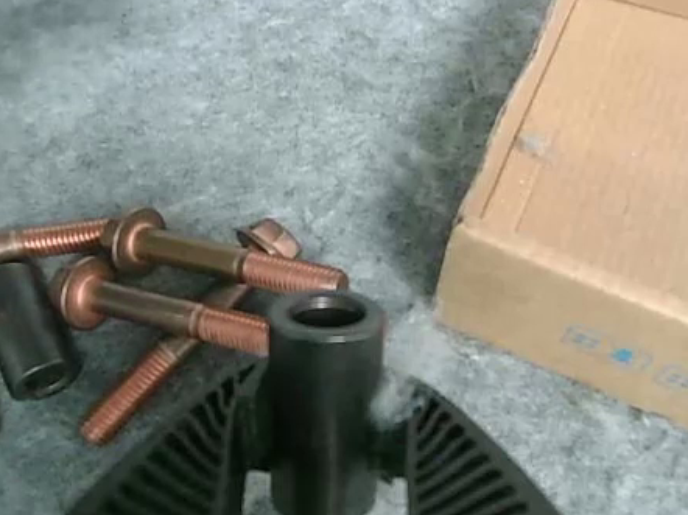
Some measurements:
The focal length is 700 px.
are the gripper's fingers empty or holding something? they're holding a hollow cylinder.
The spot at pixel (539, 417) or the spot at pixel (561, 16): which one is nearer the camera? spot at pixel (539, 417)
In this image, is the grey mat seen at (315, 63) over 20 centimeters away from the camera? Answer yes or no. yes
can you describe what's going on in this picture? a black ribbed gripper is holding a dark hollow cylinder over a mottled grey surface. to the left there's a loose pile of copper-coloured bolts with another dark cylinder beside them. part of a cardboard box sits on the right.
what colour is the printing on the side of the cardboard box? the printing is blue.
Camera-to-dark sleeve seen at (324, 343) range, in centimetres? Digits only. 11.0
